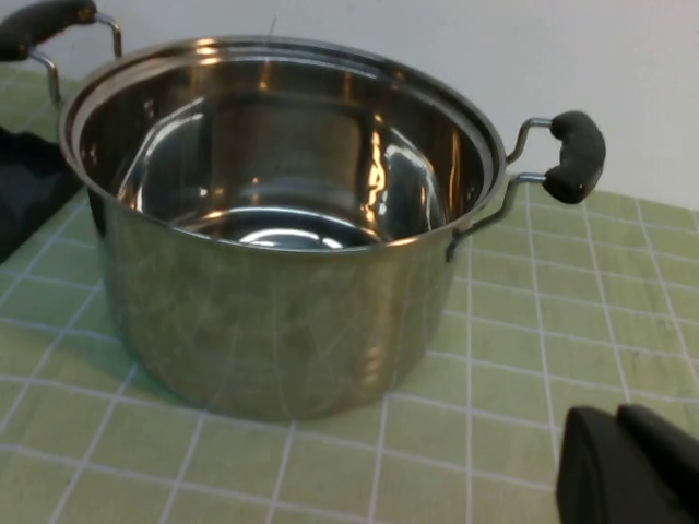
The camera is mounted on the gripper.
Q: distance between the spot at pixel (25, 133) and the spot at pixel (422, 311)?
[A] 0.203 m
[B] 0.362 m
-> B
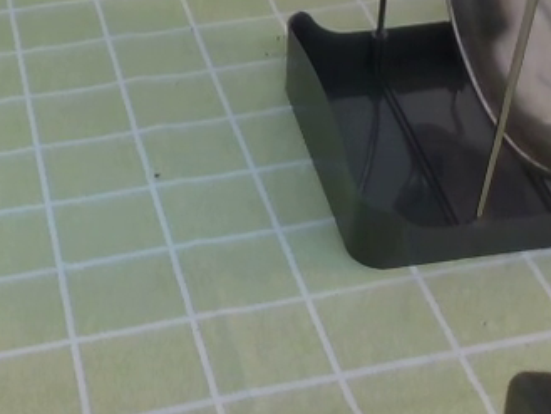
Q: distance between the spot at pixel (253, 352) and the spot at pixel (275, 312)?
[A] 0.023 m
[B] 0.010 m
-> A
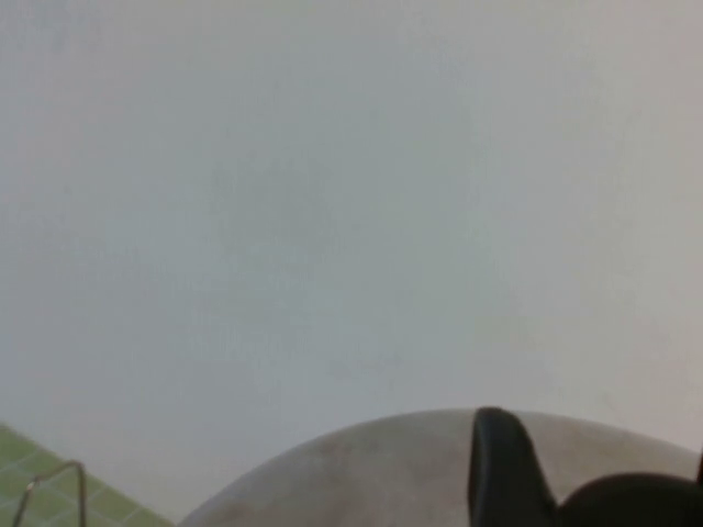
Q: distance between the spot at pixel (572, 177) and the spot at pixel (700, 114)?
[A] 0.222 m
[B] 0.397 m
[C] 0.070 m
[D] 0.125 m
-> C
